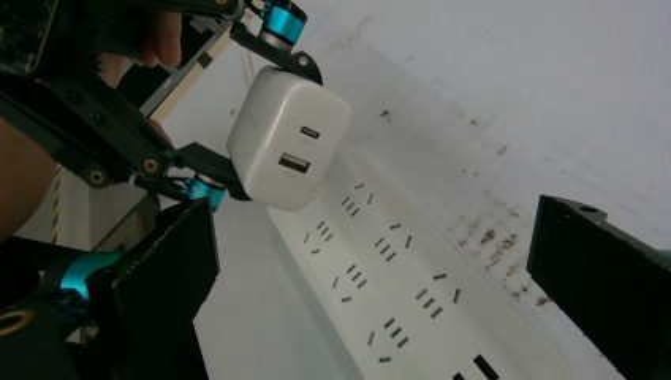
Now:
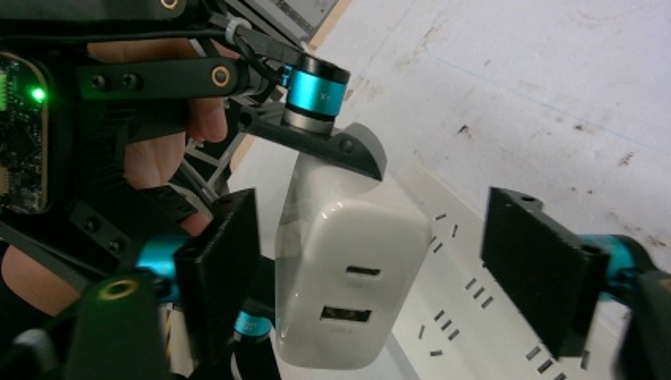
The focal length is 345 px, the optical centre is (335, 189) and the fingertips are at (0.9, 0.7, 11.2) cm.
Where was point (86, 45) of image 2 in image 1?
out of view
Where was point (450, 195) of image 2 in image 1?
[368, 168]
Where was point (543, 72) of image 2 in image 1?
[453, 73]
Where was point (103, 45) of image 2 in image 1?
out of view
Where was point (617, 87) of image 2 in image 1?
[503, 94]
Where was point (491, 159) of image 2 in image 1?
[405, 141]
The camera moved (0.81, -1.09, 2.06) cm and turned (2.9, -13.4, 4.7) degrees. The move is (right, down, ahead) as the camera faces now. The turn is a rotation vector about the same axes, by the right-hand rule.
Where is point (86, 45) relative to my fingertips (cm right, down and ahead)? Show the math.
Match in image 1: out of view, so can't triangulate
Depth ~ 8.4 cm
Right of the camera = (x - centre x) * depth / focal length = (86 - 335) * 8.4 / 345 = -6.1 cm
Down from the camera = (y - centre y) * depth / focal length = (45 - 189) * 8.4 / 345 = -3.5 cm
From the fingertips = (right, down, depth) - fingertips = (-6.1, -3.5, 8.4) - (0.9, 0.7, 11.2) = (-7.0, -4.2, -2.8) cm
Would the fingertips close on that exact spot? no
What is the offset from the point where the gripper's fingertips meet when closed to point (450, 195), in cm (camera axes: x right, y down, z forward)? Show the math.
Match in image 1: (368, 168)
Lens distortion: small
Corrected for the turn = (368, 168) rotated by (-2.9, 13.4, -4.7) degrees = (451, 179)
Shift in y = 179 - 195 = -16 px
Pixels from centre = 179 - 189 = -10 px
Depth = (focal length * move down - pixels from centre * move ahead) / shift = (345 * (-1.09) - (-10) * 2.06) / (-16) = (-376.05 - (-20.6)) / (-16) = -355.45 / (-16) = 22.2 cm
Right of the camera = (x - centre x) * depth / focal length = (450 - 335) * 22.2 / 345 = 7.4 cm
Down from the camera = (y - centre y) * depth / focal length = (195 - 189) * 22.2 / 345 = 0.4 cm
From the fingertips = (right, down, depth) - fingertips = (7.4, 0.4, 22.2) - (0.9, 0.7, 11.2) = (6.5, -0.3, 11.0) cm
Would the fingertips close on that exact spot? no
